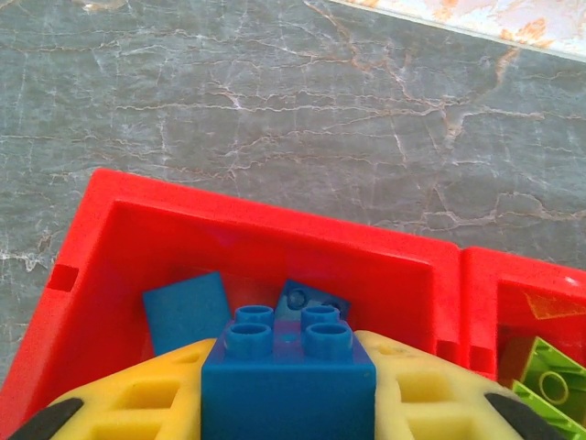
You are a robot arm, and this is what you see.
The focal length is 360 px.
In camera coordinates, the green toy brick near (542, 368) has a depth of 16.2 centimeters.
